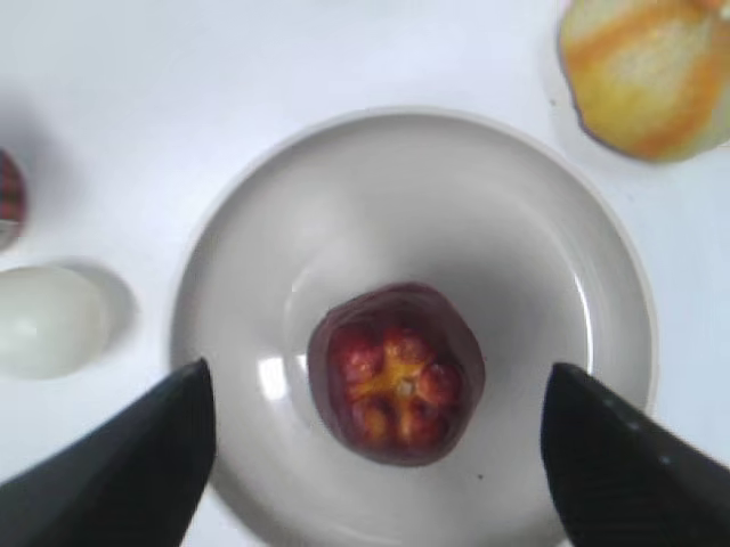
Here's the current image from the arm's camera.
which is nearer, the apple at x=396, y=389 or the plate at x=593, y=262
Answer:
the apple
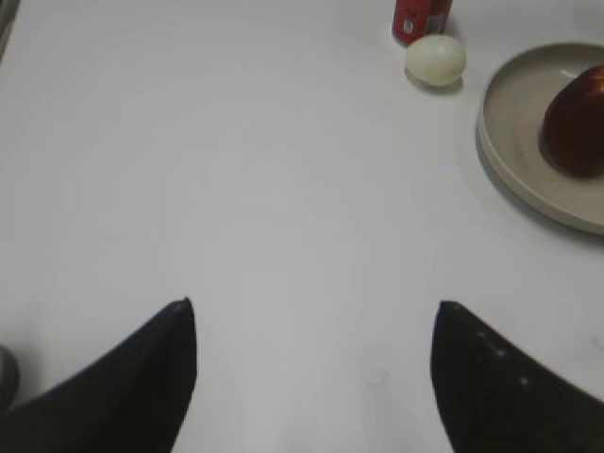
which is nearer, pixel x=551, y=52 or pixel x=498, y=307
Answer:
pixel x=498, y=307
